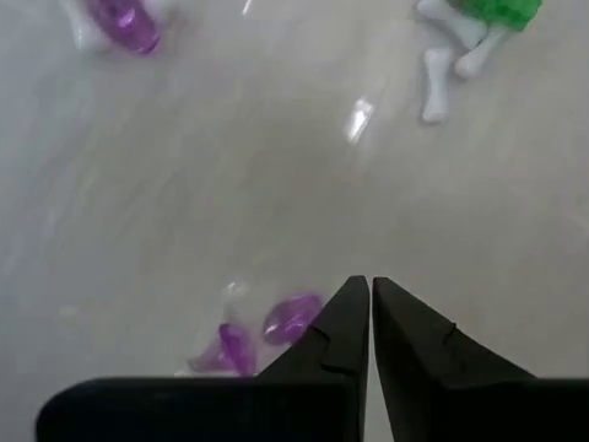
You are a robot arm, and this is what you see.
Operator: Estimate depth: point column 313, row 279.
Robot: 14.5 centimetres
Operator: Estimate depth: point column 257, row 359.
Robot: 14.9 centimetres
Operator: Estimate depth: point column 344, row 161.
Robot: 13.8 centimetres
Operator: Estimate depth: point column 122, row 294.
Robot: 14.1 centimetres
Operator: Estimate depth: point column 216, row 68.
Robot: 13.0 centimetres
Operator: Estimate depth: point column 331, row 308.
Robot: 8.3 centimetres
